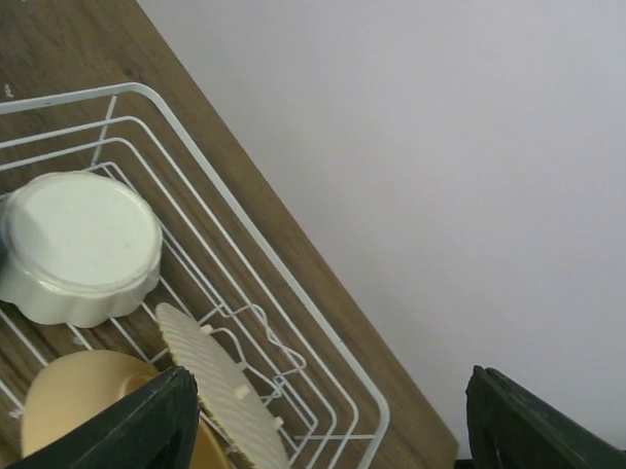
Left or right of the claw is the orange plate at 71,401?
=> left
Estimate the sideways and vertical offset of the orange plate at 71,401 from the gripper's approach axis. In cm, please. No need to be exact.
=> left: 14, down: 10
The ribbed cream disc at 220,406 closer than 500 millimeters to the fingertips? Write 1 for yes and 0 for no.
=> 1
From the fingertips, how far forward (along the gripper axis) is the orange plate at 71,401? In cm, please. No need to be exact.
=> 9
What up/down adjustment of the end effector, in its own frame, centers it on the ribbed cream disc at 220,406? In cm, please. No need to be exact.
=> down: 14
